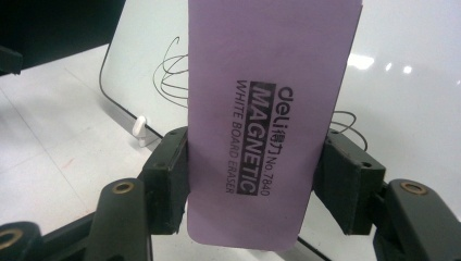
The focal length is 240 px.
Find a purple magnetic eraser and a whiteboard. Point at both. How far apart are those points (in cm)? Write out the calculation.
Purple magnetic eraser: at (270, 46), depth ≈ 7.4 cm
Whiteboard: at (400, 94), depth ≈ 13.6 cm
Difference in the image plane ≈ 8.6 cm
Depth difference = 13.6 - 7.4 = 6.2 cm
Distance = √(difference in the image plane² + depth difference²) = √(8.6² + 6.2²) = 10.6 cm
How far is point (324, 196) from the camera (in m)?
0.09
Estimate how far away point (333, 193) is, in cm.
8.0
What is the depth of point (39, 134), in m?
0.29
